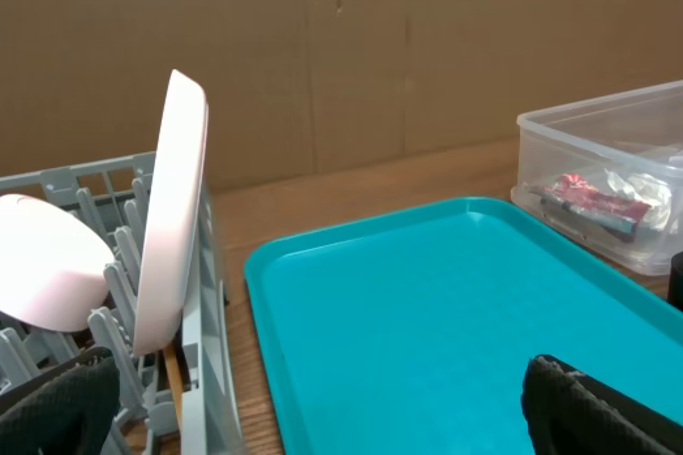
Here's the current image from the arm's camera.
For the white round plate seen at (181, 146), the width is 0.02 m.
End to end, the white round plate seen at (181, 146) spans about 0.14 m.
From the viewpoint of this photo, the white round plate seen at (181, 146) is 0.21 m away.
